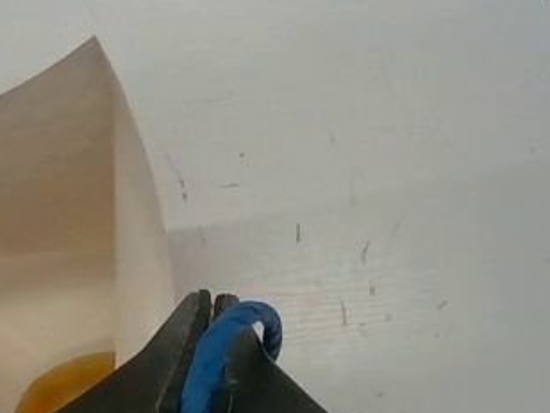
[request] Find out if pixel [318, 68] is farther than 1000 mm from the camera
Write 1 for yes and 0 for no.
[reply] 0
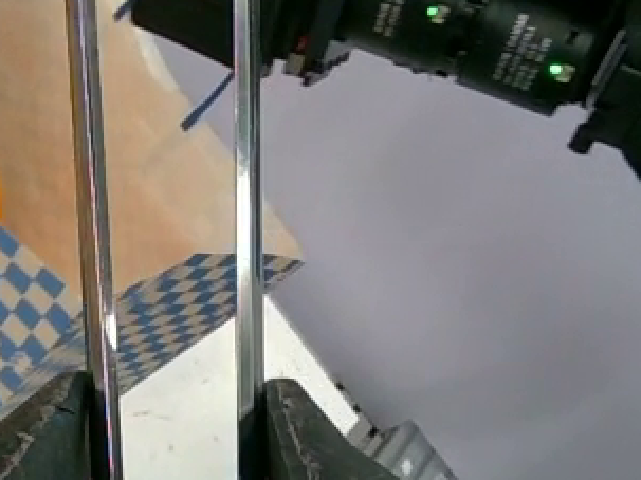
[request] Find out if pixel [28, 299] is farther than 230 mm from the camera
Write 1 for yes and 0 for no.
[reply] 1
